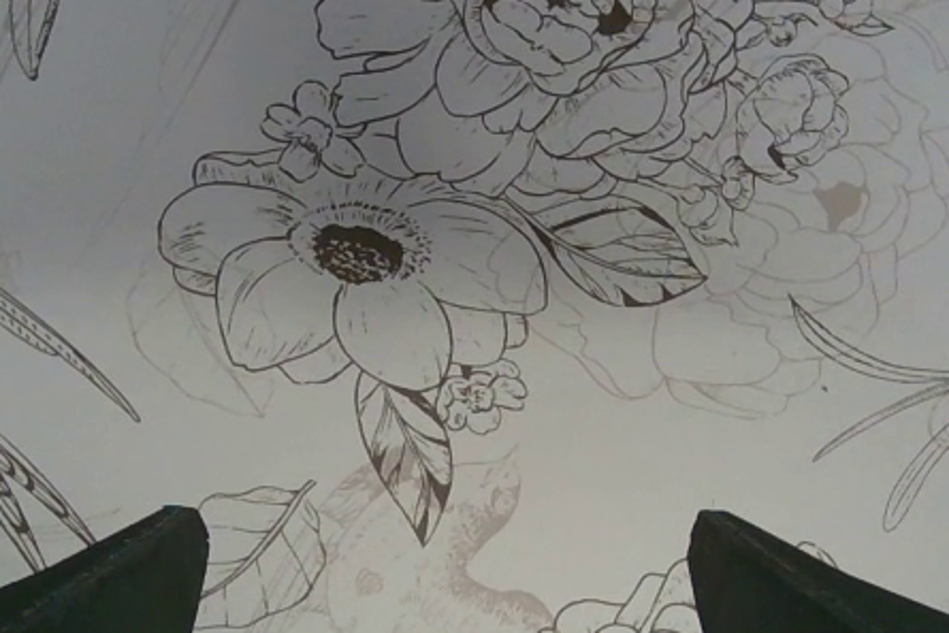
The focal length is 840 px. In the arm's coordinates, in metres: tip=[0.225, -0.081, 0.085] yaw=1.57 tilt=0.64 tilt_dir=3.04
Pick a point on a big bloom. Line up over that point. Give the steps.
Big bloom: at (399, 278)
Where the gripper would land: (410, 418)
Error right in the picture ~ -0.002 m
Error up in the picture ~ 0.038 m
Picture right, in the arm's axes = (cos(yaw), sin(yaw)) = (cos(1.57), sin(1.57)) = (0.001, 1.000)
Picture up, in the arm's axes = (-sin(yaw), cos(yaw)) = (-1.000, 0.001)
Move = error right * picture right + error up * picture up = -0.002 * (0.001, 1.000) + 0.038 * (-1.000, 0.001) = (-0.038, -0.002) m
New position = tip + move = (0.225, -0.081) + (-0.038, -0.002) = (0.187, -0.083) m
Distance to move = sqrt((-0.038)**2 + (-0.002)**2) = 0.038 m
Lined up before moving (within 0.02 m)? 0.038 >= 0.02, so no
